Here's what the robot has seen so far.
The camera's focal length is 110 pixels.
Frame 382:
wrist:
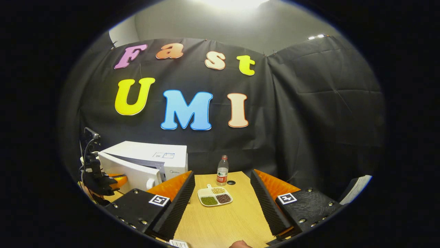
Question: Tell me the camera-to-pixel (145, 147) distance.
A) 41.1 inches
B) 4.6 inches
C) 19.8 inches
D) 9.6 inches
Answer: C

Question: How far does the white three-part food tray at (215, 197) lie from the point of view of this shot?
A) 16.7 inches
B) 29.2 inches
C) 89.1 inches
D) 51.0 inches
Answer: A

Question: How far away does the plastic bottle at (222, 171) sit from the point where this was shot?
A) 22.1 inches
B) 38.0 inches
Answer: A

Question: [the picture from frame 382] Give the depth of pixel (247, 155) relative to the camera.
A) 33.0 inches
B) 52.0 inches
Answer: A

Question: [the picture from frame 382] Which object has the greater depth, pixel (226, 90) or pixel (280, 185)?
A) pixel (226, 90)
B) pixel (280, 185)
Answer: A

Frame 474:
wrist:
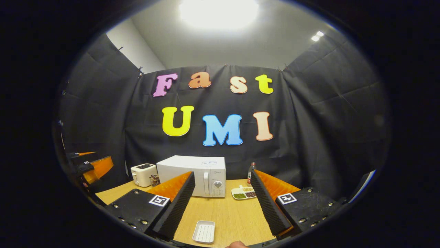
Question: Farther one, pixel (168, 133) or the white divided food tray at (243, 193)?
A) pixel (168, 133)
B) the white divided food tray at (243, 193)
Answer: A

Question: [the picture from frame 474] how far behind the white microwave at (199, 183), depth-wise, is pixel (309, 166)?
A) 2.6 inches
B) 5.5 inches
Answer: B

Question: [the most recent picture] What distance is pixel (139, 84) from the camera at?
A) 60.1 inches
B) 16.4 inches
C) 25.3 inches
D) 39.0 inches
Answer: D

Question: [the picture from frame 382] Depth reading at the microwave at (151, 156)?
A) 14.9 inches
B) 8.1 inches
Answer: A

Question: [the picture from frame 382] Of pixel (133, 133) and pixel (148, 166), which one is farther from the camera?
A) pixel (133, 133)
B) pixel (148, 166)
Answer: A

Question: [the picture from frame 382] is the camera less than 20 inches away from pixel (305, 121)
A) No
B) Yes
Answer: A

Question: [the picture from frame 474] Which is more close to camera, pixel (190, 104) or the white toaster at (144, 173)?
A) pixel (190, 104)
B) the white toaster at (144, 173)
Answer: B

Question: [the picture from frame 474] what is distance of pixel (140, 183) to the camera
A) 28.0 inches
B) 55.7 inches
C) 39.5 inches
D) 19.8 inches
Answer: D

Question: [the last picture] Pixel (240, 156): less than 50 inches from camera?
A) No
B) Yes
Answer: B

